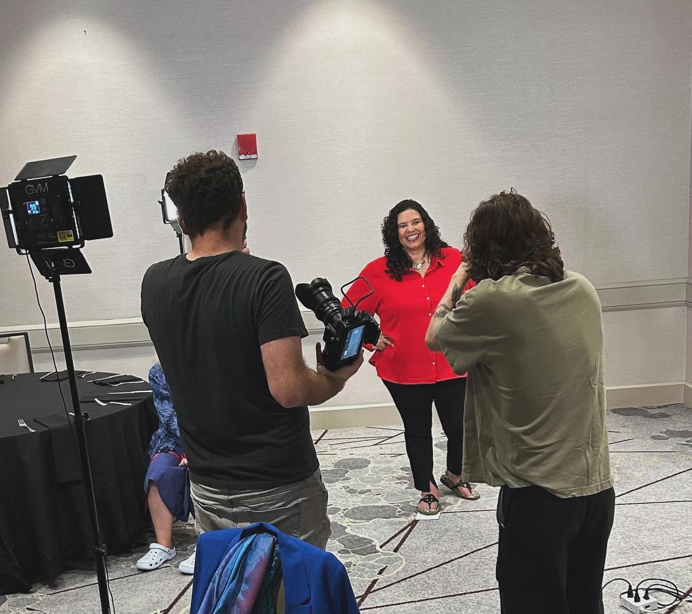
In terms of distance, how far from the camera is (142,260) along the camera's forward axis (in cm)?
512

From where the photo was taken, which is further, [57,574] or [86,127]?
[86,127]

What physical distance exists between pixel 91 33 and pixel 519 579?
435cm

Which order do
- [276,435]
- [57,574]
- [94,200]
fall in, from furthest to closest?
[57,574], [94,200], [276,435]

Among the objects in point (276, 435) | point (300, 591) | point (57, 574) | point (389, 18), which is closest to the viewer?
point (300, 591)

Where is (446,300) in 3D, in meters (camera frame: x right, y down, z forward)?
(0.30, -0.02, 2.29)

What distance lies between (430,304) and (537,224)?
5.72ft

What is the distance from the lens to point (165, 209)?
430 cm

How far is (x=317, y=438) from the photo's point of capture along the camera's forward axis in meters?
5.10

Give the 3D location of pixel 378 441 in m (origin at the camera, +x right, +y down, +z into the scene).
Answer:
(0.21, 0.86, 4.92)

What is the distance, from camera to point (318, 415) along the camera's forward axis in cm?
523

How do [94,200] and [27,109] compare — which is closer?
[94,200]

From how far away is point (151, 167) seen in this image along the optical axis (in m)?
5.02

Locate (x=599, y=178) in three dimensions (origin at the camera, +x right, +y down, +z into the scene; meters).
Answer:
(1.67, -0.85, 5.11)

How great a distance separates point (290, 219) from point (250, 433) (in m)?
3.43

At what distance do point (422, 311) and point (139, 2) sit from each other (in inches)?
112

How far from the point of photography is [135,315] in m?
5.17

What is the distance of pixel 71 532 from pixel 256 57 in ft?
10.1

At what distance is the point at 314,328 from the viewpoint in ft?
17.1

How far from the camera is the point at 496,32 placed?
16.2ft

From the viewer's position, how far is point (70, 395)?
379cm

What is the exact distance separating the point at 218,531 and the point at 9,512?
212 cm
